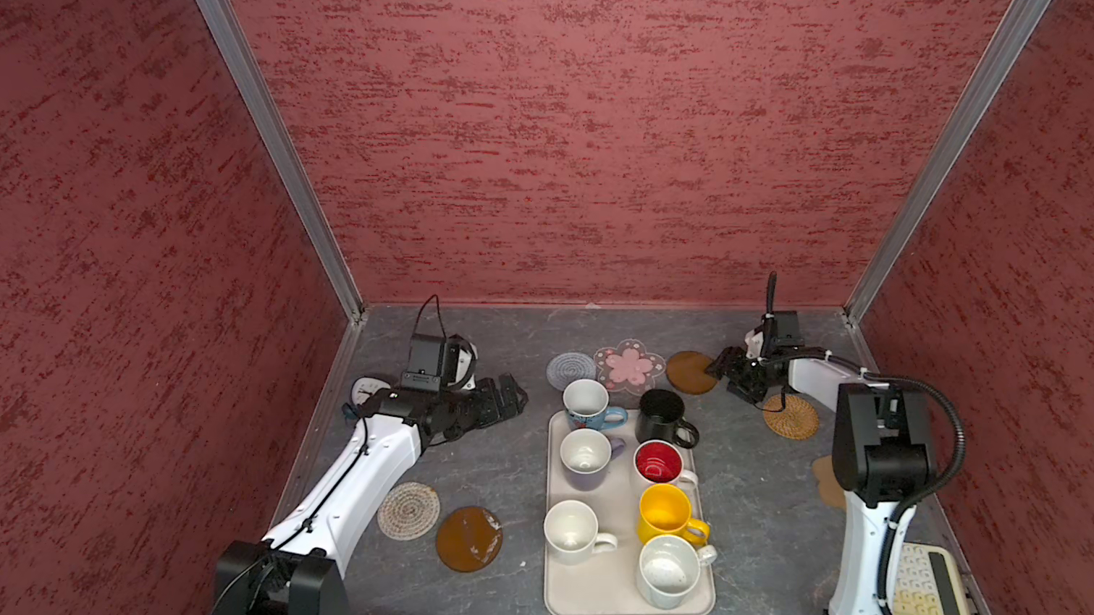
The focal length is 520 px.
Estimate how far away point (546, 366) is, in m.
1.12
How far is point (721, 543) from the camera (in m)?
0.89
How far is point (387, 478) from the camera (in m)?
0.54
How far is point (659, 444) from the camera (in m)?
0.91
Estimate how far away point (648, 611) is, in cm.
81.7
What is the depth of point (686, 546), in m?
0.79
